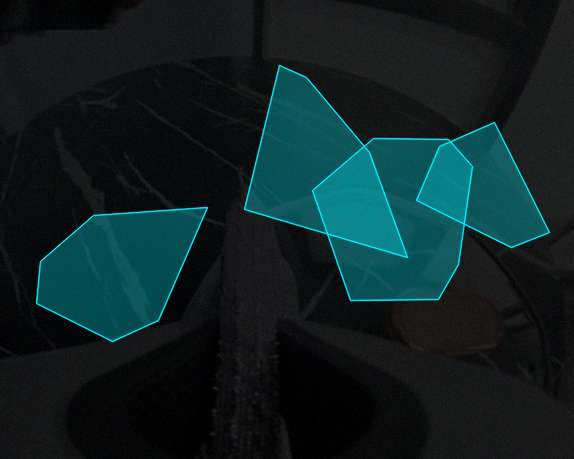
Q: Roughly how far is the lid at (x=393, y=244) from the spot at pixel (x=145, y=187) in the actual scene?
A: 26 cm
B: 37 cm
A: A: 26 cm
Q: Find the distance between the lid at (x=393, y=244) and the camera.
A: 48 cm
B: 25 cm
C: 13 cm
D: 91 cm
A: B: 25 cm
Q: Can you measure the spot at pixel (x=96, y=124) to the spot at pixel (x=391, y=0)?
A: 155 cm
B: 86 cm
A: B: 86 cm
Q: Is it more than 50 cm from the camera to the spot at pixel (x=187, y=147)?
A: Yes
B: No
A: B: No
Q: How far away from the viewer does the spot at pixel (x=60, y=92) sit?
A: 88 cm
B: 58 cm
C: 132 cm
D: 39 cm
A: B: 58 cm
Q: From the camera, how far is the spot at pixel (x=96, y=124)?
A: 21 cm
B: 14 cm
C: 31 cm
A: C: 31 cm
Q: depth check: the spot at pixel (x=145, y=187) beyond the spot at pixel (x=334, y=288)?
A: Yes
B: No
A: A: Yes
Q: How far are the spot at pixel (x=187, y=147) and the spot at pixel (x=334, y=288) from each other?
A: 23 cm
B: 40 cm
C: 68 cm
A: A: 23 cm
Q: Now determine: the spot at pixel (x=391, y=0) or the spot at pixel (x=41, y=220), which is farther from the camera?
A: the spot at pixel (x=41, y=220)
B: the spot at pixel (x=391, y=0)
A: B: the spot at pixel (x=391, y=0)
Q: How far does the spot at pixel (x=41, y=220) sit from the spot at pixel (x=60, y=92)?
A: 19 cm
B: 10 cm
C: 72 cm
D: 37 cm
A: C: 72 cm
